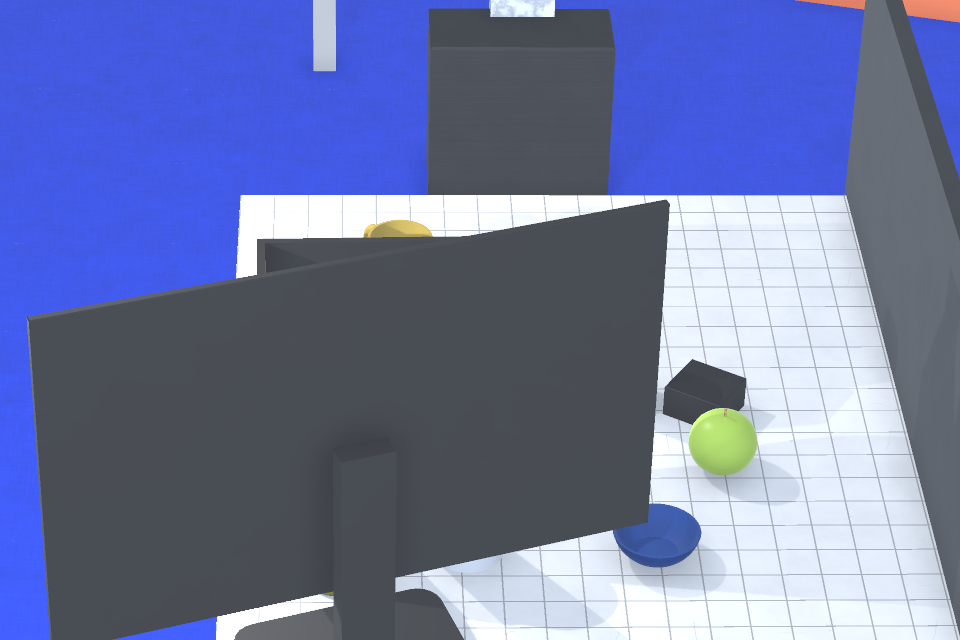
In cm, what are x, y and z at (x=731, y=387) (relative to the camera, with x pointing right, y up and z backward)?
(28.0, -7.5, -337.1)

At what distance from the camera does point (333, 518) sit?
2902 mm

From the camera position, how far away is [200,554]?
2870mm

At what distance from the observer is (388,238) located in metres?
3.457

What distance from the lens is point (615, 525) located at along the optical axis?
3044mm

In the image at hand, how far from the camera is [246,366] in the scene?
109.05 inches

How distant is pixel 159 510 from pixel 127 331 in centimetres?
20.8

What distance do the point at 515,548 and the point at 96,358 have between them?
0.524 meters

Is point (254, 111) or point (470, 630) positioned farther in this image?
point (254, 111)

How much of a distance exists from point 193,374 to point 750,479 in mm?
785

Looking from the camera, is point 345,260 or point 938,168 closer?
point 345,260

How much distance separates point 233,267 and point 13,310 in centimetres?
38.8

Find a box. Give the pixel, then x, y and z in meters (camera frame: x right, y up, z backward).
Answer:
(702, 392), at (0.247, -0.080, -3.361)

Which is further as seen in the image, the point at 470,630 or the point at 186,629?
the point at 186,629

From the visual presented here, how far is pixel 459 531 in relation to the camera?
117.05 inches

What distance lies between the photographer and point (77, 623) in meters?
2.862

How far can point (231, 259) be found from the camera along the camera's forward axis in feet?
17.168

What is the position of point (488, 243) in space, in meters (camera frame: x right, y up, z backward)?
(0.008, 0.071, -2.794)
